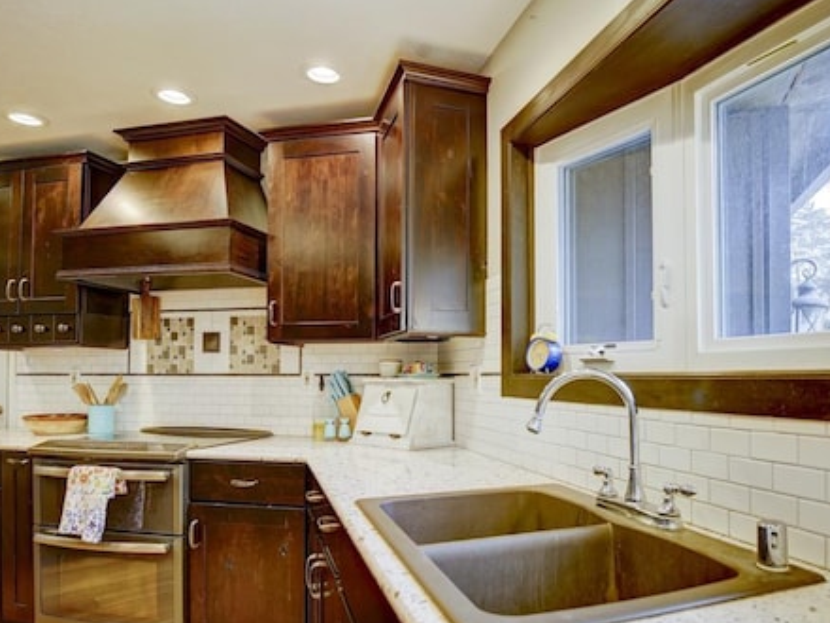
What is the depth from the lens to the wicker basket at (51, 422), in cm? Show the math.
Opposite edges: (24, 424), (87, 423)
Physical size across the view: about 33.1 cm
Size in the image = sqrt((87 - 24)^2 + (424 - 423)^2) = 63 px
Focal length: about 550 px
Depth = focal length * physical size / size in the image = 550 * 33.1 / 63 = 289.0 cm
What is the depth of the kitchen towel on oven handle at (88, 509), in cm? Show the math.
Opposite edges: (100, 465), (88, 543)
Physical size across the view: about 32.3 cm
Size in the image = sqrt((100 - 88)^2 + (543 - 465)^2) = 79 px
Depth = focal length * physical size / size in the image = 550 * 32.3 / 79 = 224.9 cm
